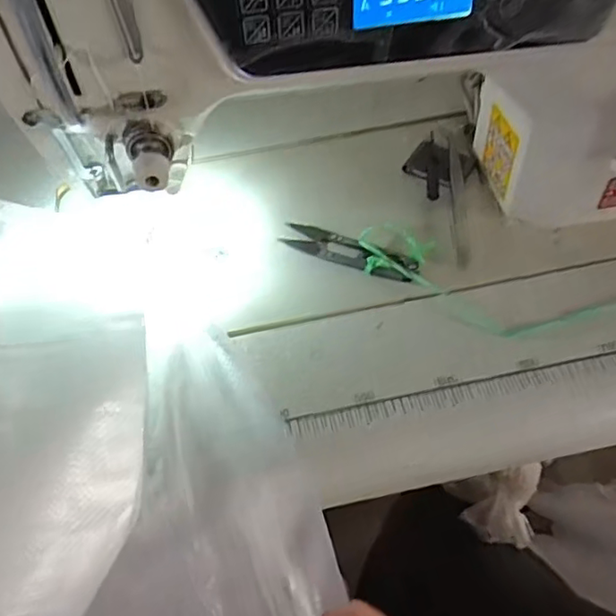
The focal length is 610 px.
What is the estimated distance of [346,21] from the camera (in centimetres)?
28.2

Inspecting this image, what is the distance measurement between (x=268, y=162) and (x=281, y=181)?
0.03 meters

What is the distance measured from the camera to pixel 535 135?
37.1 centimetres

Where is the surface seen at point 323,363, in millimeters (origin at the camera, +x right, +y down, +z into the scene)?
(9, 33, 368)

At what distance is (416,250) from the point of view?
0.41m

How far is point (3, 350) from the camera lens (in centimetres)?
33.6

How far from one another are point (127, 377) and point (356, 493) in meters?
0.14

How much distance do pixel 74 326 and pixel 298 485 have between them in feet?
0.51

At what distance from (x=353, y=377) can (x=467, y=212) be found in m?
0.15

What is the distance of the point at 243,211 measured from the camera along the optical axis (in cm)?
44.7

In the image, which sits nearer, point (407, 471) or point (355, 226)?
point (407, 471)

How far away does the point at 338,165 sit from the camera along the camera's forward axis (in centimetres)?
48.2

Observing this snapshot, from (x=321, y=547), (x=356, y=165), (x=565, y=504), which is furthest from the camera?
(x=565, y=504)

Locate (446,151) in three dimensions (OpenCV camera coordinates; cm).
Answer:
(10.3, -11.6, 45.6)

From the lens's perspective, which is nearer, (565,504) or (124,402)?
(124,402)

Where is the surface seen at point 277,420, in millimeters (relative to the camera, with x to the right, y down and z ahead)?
(-17, 63, 347)

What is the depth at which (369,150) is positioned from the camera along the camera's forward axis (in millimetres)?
485

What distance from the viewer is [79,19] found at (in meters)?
0.27

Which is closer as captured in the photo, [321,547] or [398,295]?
[321,547]

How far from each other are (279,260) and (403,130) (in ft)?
0.54

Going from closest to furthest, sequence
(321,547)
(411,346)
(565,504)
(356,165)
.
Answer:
(321,547), (411,346), (356,165), (565,504)

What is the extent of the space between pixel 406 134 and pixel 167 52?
246 millimetres

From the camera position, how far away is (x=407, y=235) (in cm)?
42.0
